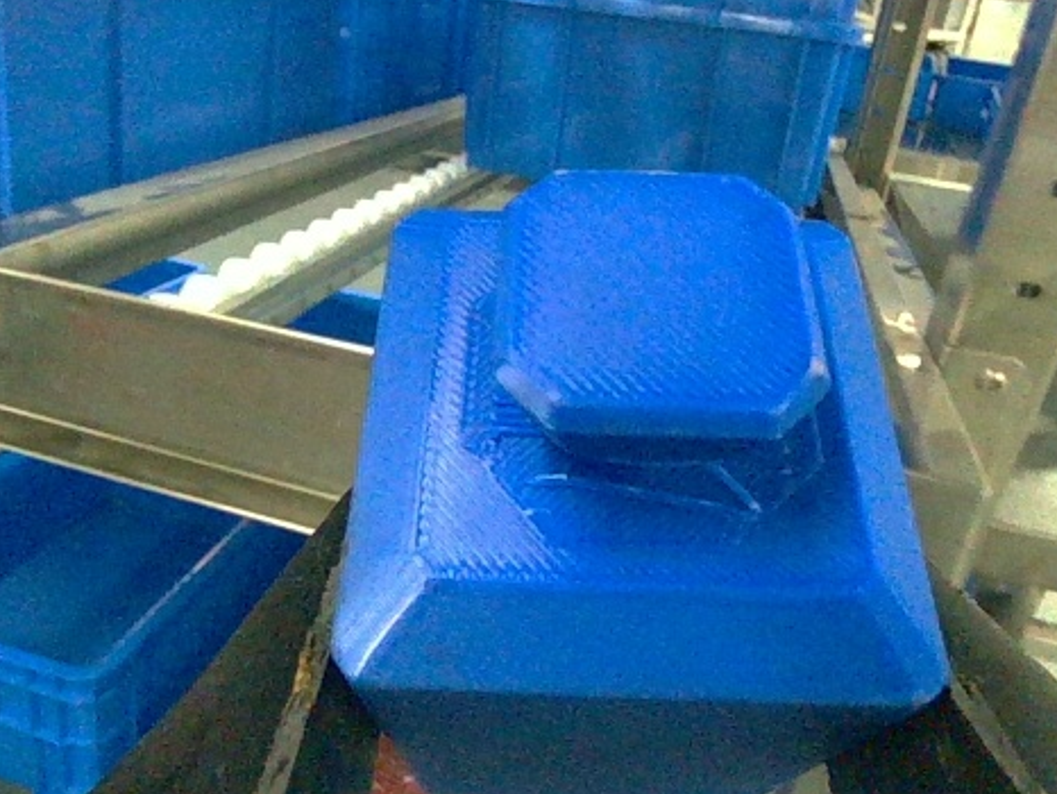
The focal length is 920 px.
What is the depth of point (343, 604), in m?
0.068
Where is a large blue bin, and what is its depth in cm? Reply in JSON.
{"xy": [581, 82], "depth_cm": 82.2}
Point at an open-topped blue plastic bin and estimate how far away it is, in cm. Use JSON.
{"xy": [581, 622], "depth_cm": 6.4}
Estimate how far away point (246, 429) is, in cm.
42.2
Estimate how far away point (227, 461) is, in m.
0.433
